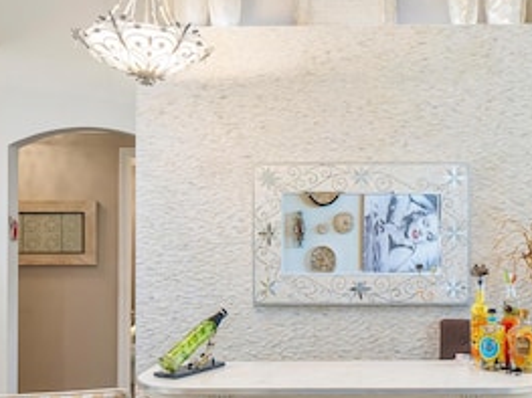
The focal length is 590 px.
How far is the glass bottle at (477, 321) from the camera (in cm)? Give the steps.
Edges: (483, 269), (474, 361)
Actual span ≈ 35.2 cm
Span in pixels = √((483 − 474)² + (361 − 269)²) = 92 px
Depth = focal length × actual span ÷ span in pixels = 590 × 35.2 ÷ 92 = 225.7 cm
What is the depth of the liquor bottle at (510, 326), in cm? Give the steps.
Edges: (511, 271), (511, 369)
Actual span ≈ 35.1 cm
Span in pixels = 369 − 271 = 98 px
Depth = focal length × actual span ÷ span in pixels = 590 × 35.1 ÷ 98 = 211.3 cm
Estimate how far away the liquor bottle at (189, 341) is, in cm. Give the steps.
Edges: (160, 371), (227, 309)
Actual span ≈ 31.6 cm
Span in pixels = √((227 − 160)² + (371 − 309)²) = 91 px
Depth = focal length × actual span ÷ span in pixels = 590 × 31.6 ÷ 91 = 204.9 cm
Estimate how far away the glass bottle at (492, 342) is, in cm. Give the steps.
Edges: (492, 308), (489, 369)
Actual span ≈ 21.9 cm
Span in pixels = √((492 − 489)² + (369 − 308)²) = 61 px
Depth = focal length × actual span ÷ span in pixels = 590 × 21.9 ÷ 61 = 211.8 cm
